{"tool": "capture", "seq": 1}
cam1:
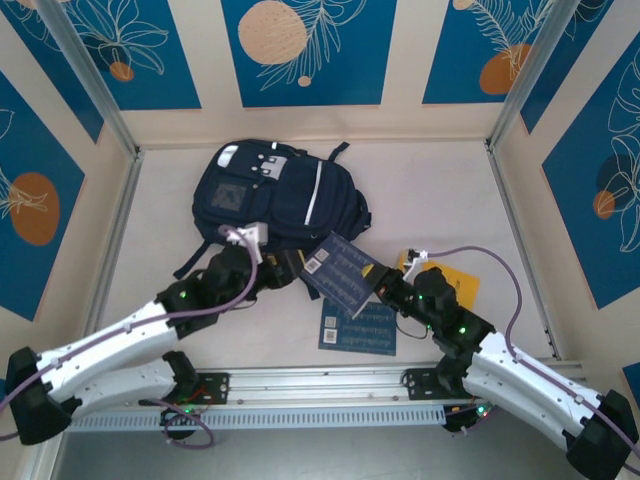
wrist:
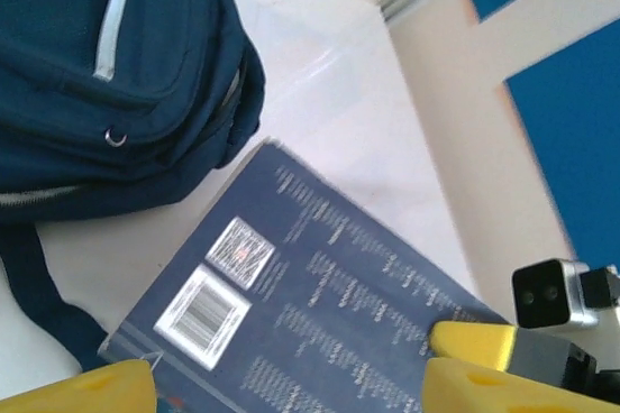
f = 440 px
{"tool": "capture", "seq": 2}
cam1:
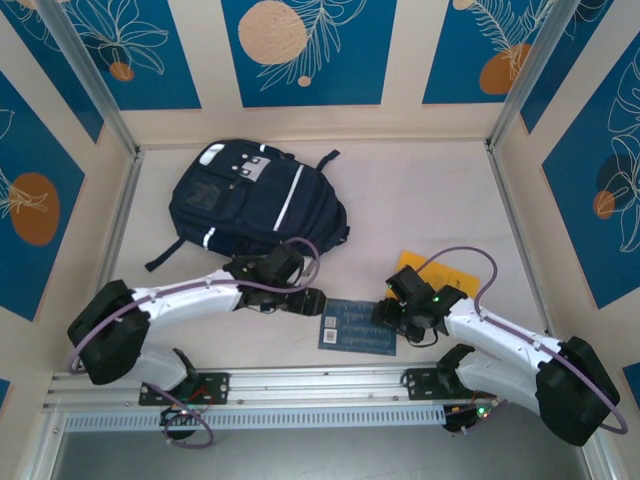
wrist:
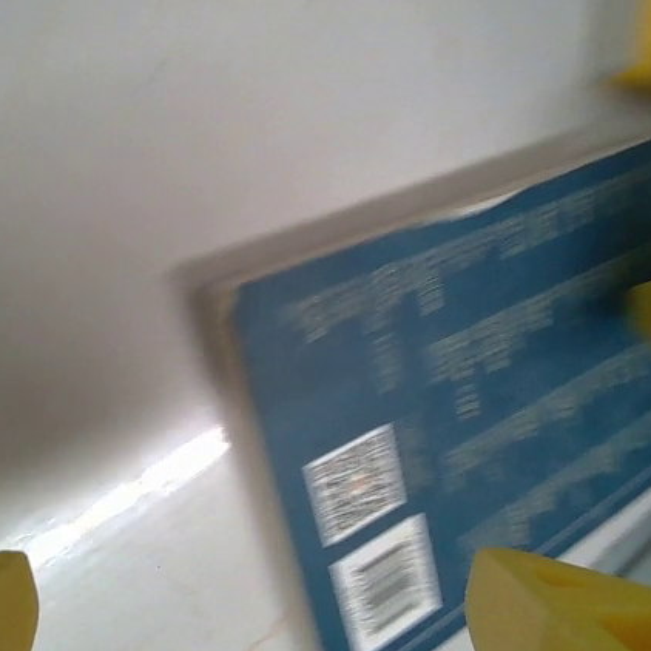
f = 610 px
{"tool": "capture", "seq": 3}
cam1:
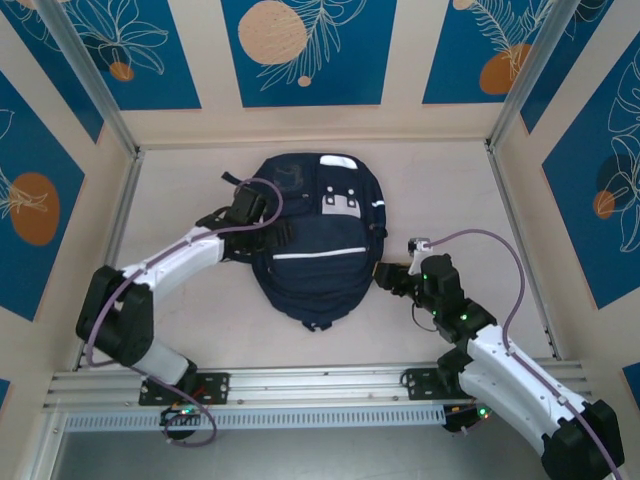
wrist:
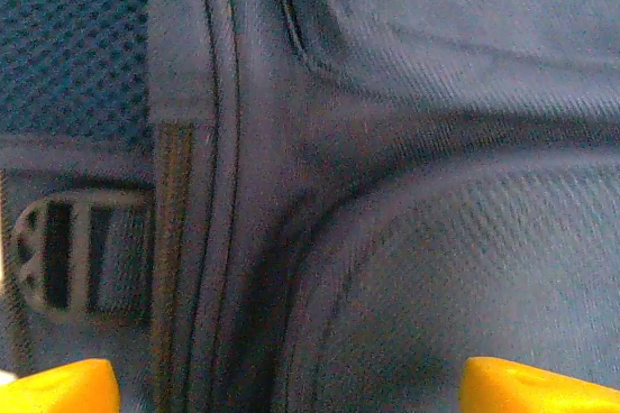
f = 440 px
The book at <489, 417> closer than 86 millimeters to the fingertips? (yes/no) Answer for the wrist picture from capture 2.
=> no
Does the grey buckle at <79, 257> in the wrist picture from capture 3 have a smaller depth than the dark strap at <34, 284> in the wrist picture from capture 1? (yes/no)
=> yes
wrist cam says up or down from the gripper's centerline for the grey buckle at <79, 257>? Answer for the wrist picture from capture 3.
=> up
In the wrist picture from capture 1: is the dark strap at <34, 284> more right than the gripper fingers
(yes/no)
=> no
